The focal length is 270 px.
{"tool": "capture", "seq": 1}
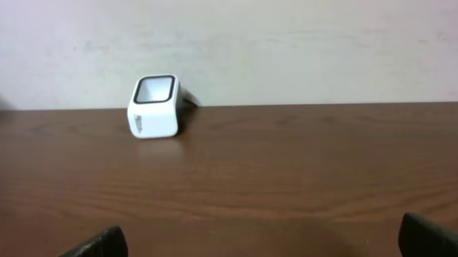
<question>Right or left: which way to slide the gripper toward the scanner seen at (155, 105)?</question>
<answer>Left.</answer>
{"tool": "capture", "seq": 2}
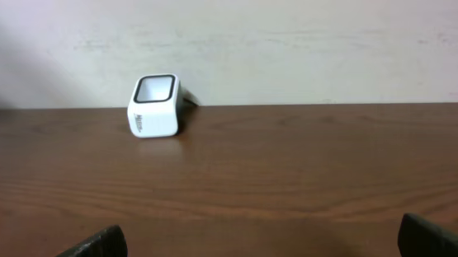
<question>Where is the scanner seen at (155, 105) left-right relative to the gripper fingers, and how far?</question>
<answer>179 mm to the left.</answer>
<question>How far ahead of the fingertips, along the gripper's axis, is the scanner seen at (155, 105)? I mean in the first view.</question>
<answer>386 mm.</answer>
